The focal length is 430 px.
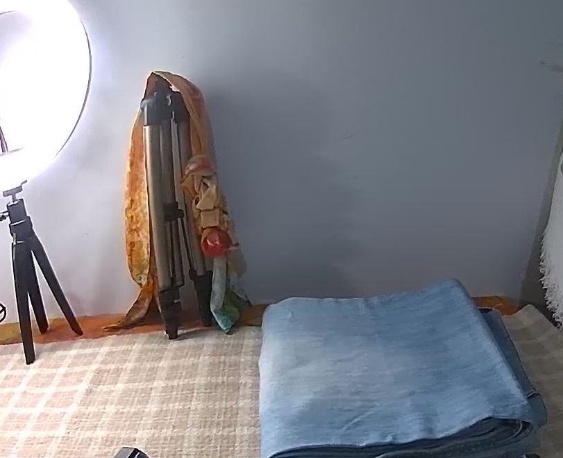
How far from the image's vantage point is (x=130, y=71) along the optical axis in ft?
1.65

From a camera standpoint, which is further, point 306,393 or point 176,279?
point 176,279

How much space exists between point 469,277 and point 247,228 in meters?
0.34

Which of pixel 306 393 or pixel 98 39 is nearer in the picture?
pixel 306 393

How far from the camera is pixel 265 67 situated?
0.52 m

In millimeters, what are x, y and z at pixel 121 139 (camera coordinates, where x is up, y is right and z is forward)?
(124, -209, 530)

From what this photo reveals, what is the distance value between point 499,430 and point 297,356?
0.676ft

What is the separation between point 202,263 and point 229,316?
75 mm

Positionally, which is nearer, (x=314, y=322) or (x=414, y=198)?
(x=314, y=322)

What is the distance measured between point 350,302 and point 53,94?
45.3 cm

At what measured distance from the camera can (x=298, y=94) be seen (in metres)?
0.53

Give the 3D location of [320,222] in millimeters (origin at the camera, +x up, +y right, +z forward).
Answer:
(9, 52, 579)

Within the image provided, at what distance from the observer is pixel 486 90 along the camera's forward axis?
1.719ft

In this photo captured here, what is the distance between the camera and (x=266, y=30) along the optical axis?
499mm

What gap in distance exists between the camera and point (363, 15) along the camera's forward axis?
1.624 ft

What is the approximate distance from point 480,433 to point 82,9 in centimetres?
63.7

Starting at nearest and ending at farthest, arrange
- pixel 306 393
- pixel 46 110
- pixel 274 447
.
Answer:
pixel 274 447 < pixel 306 393 < pixel 46 110

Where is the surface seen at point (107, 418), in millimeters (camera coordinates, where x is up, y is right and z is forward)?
(-175, -176, 367)

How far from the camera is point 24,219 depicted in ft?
1.60

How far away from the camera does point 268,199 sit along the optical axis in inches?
22.35

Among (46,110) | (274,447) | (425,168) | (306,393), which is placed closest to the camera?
(274,447)

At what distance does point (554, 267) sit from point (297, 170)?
0.37m

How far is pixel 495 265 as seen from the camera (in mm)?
603
